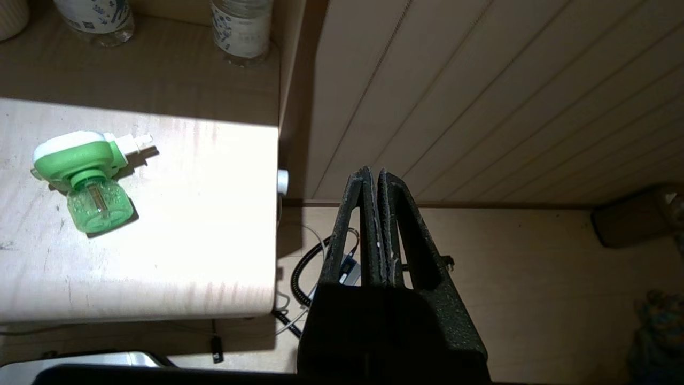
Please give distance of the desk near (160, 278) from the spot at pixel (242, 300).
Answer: 3.2 inches
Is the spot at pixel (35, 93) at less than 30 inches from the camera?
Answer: Yes
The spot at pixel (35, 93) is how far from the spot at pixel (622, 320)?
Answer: 82.0 inches
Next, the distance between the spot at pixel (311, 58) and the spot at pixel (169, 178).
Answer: 7.9 inches
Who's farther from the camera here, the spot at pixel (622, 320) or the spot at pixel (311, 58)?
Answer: The spot at pixel (622, 320)
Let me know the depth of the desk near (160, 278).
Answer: 13.0 inches
